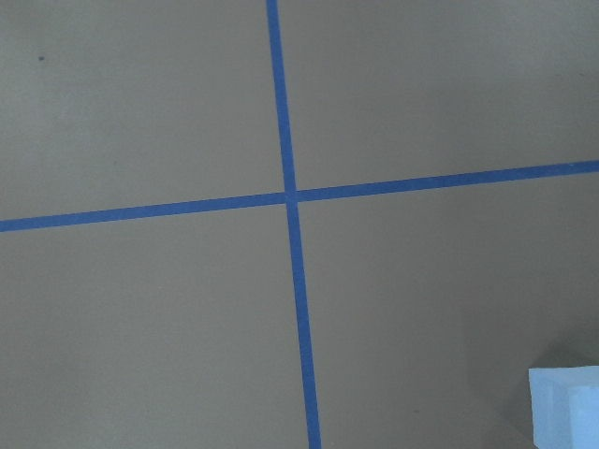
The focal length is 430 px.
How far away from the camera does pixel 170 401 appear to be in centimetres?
35.7

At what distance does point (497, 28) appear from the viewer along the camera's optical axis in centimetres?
37.3

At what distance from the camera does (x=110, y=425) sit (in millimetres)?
356

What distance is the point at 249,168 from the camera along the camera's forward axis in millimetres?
372

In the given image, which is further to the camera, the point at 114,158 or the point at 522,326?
the point at 114,158

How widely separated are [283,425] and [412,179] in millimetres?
229

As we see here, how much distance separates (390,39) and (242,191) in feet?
0.60

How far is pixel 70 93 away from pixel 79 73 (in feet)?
0.06

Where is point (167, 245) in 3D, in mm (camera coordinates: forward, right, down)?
(369, -112, 16)

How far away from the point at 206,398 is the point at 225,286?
92mm

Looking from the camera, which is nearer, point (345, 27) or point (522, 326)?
point (522, 326)

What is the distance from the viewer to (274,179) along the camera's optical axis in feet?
1.22

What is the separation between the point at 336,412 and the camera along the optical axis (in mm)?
351

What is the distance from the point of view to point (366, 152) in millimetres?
369

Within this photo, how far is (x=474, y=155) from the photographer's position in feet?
1.20

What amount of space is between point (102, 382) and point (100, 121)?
0.22 m

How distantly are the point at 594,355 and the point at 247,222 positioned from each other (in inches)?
11.92

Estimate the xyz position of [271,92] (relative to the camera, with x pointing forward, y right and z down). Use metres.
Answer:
(0.377, -0.024, -0.117)

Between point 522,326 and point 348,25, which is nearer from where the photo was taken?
point 522,326

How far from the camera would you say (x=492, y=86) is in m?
0.37

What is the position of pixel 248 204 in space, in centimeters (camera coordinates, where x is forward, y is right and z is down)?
(37.0, -4.3, -1.9)
